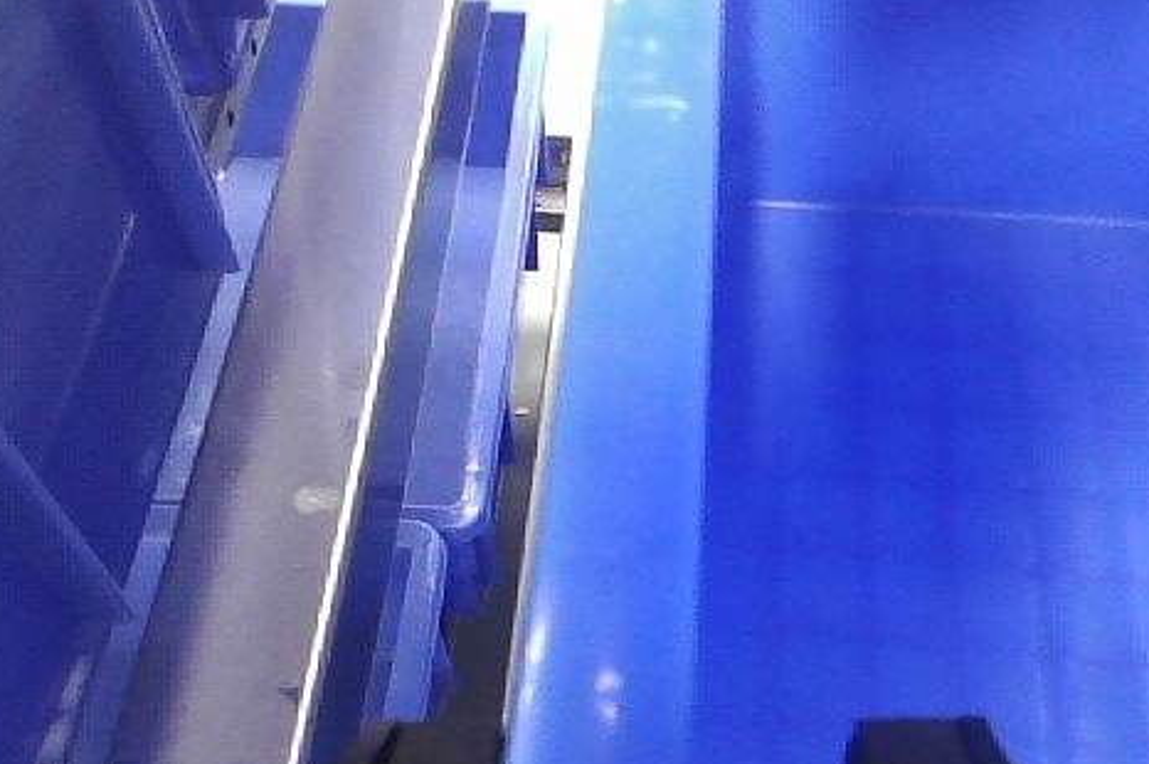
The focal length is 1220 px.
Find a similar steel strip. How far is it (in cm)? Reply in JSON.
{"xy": [351, 407], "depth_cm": 29.2}
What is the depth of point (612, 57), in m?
0.171
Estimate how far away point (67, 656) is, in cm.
24.3
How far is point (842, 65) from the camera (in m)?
0.296
